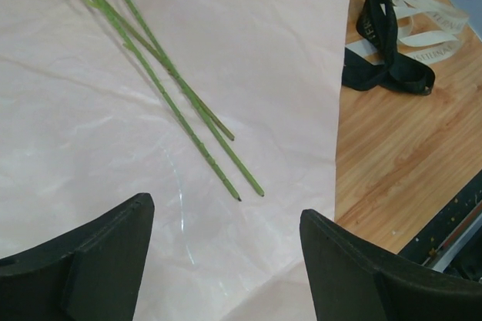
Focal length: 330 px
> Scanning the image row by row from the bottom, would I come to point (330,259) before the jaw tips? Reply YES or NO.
YES
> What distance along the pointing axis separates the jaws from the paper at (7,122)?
roughly 12.7 cm
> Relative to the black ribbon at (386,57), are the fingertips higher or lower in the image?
lower
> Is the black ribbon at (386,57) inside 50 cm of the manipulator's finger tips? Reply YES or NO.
YES
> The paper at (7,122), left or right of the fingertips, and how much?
left 18.5 cm
